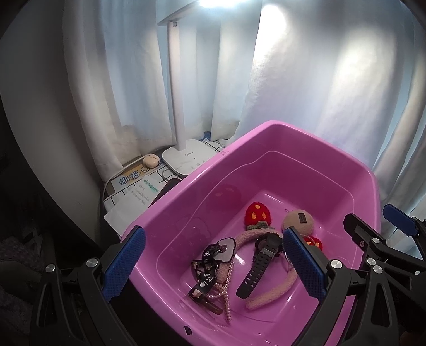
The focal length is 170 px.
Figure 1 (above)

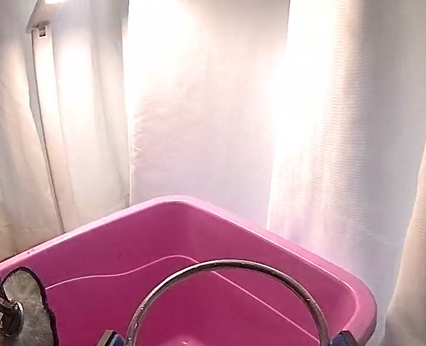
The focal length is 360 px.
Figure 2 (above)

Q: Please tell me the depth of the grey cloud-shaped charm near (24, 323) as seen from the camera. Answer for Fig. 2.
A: 172 millimetres.
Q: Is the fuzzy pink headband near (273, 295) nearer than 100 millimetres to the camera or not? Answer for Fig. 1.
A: no
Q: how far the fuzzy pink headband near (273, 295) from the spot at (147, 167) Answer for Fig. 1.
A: Roughly 443 millimetres in a straight line.
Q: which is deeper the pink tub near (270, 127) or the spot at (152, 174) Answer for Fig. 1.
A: That's the spot at (152, 174).
